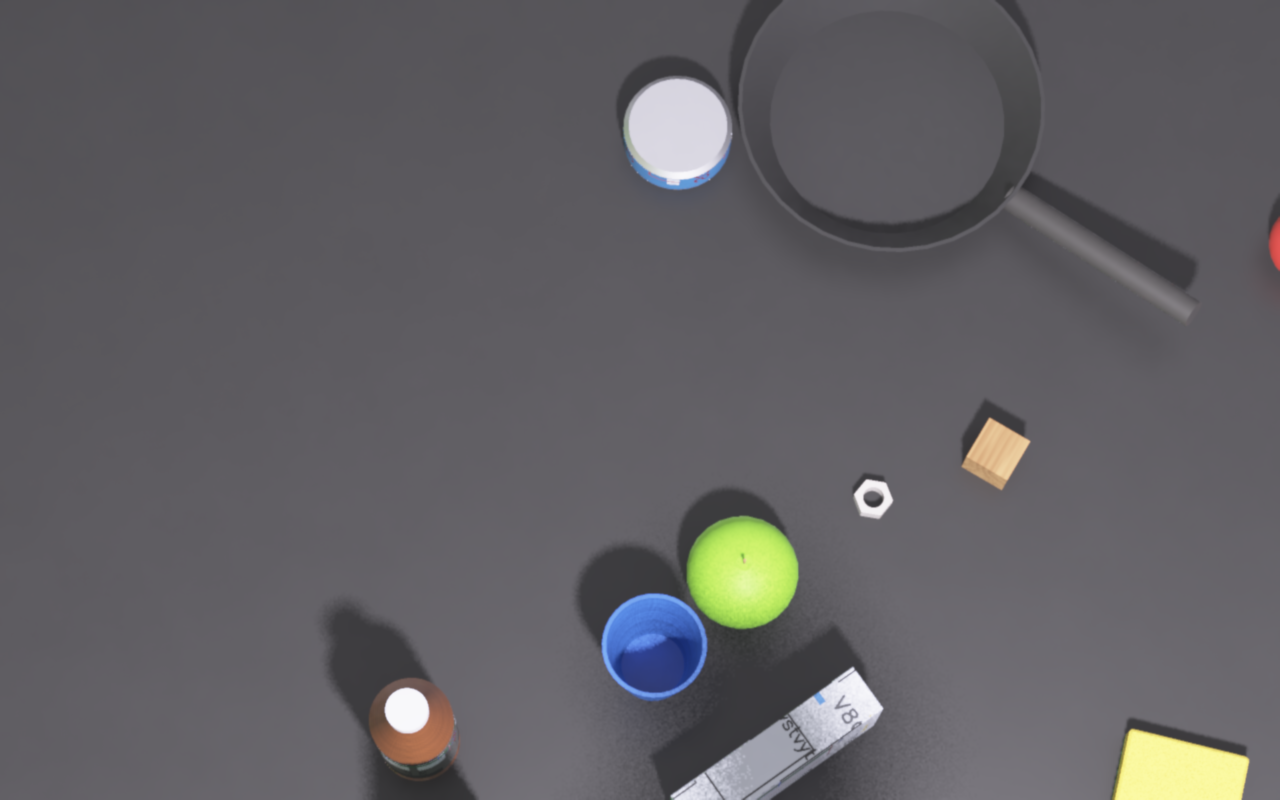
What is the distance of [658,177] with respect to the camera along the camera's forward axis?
2.52m

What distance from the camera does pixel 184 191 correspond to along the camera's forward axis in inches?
100.26

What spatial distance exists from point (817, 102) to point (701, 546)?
1.269 feet

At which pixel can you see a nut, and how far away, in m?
(880, 490), 2.483 m

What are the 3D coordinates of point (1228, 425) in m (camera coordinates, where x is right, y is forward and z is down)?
(0.457, 2.510, 0.020)

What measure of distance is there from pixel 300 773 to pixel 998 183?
0.71 metres

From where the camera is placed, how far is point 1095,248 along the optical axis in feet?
8.14

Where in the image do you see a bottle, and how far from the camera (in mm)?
(414, 729), 2284 mm

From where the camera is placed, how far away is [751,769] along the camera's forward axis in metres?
2.35

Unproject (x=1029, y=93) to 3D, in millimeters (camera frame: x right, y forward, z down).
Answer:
(306, 2536, -241)

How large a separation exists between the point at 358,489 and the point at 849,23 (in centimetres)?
54.1

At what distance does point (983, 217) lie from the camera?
8.215ft

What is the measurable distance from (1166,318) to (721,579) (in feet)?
1.39

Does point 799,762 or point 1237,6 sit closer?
point 799,762

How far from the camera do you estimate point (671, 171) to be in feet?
8.26

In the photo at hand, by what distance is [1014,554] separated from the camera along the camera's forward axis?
248.4 centimetres

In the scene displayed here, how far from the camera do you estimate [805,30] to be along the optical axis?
101.21 inches

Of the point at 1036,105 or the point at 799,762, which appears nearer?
the point at 799,762
